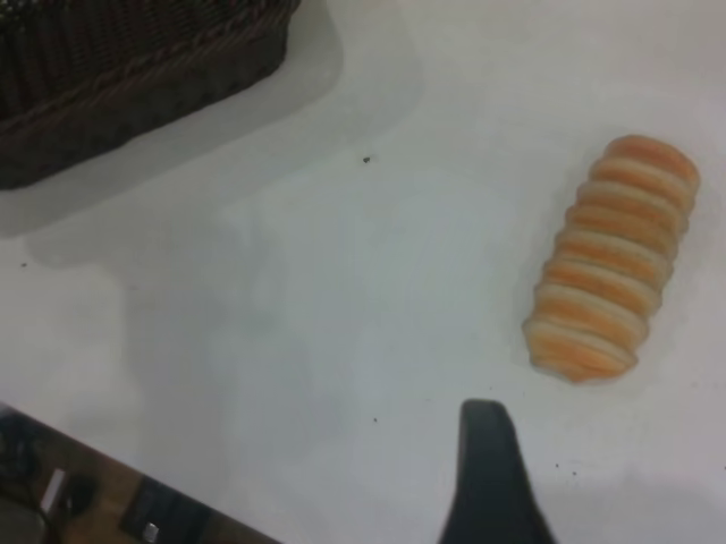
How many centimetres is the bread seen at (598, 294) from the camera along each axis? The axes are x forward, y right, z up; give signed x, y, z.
(37.4, 13.0, -0.9)

